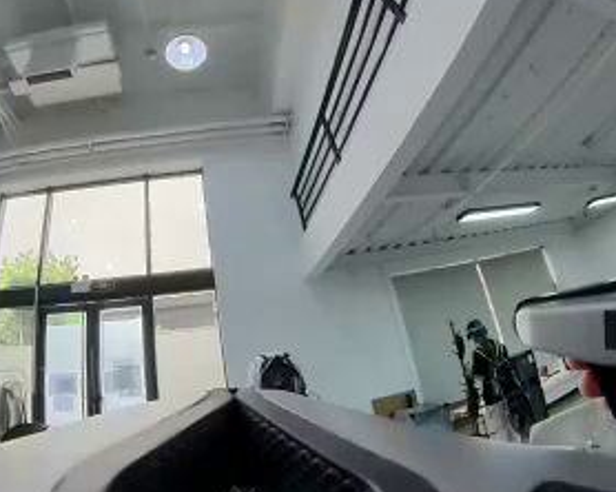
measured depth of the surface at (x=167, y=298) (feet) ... 14.2
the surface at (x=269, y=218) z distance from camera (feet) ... 16.1
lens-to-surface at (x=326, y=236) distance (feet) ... 12.1
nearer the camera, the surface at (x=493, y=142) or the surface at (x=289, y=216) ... surface at (x=493, y=142)
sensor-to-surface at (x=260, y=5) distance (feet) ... 13.7
